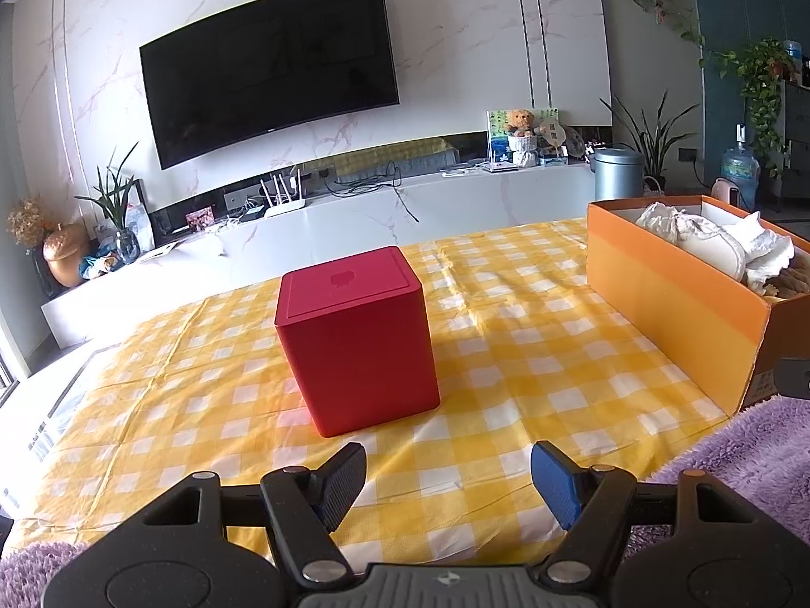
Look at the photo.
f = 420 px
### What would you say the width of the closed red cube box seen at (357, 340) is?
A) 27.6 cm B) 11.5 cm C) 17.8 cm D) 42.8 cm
B

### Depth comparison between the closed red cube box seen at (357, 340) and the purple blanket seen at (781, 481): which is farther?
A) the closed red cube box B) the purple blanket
A

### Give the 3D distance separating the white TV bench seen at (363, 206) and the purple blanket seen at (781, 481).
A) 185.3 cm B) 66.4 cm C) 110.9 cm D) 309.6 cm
A

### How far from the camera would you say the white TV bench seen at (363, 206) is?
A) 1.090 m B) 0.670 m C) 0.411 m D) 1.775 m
D

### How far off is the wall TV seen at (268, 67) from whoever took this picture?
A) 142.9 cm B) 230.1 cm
A

